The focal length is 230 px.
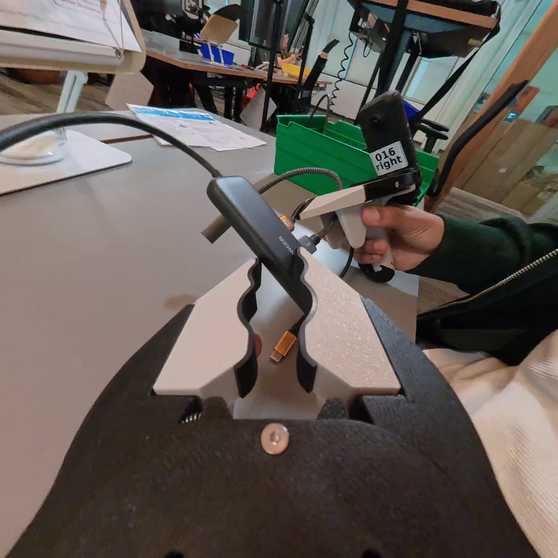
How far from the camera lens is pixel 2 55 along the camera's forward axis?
223mm

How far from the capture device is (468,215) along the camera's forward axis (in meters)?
2.894

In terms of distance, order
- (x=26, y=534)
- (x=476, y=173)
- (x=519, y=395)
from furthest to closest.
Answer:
(x=476, y=173) > (x=519, y=395) > (x=26, y=534)

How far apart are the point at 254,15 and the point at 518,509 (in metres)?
1.460

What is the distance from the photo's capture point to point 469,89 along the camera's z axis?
3.855 m

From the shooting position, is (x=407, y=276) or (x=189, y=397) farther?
(x=407, y=276)

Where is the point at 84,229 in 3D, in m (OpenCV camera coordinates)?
(-0.218, -0.055, 0.262)

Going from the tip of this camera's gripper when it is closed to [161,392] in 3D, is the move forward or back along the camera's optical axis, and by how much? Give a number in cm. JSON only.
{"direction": "back", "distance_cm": 9.0}

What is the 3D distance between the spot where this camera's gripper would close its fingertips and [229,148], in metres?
0.511

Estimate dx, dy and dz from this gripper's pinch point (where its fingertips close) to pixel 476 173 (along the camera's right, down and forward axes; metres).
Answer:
(2.901, -1.527, 3.281)

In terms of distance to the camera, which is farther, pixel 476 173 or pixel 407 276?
pixel 476 173

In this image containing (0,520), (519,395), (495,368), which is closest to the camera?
(0,520)

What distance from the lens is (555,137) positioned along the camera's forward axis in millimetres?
2922

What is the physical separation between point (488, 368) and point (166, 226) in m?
0.410

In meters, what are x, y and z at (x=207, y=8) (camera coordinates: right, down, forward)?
(-1.172, -4.457, 3.863)

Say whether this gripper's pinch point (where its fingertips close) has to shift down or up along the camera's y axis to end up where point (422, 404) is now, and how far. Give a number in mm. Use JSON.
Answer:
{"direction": "down", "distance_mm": 47}

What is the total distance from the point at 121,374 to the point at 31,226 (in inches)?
11.61

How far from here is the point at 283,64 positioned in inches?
137.81

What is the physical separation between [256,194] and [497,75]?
5.705 m

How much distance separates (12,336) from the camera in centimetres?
16.9

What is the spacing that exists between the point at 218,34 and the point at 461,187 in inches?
148.46

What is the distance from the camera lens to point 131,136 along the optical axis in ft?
1.583

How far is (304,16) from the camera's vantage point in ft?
3.893

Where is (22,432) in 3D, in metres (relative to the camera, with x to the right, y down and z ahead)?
(-0.147, 0.088, 0.134)

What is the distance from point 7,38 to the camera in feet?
0.710

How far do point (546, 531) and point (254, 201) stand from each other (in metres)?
0.245
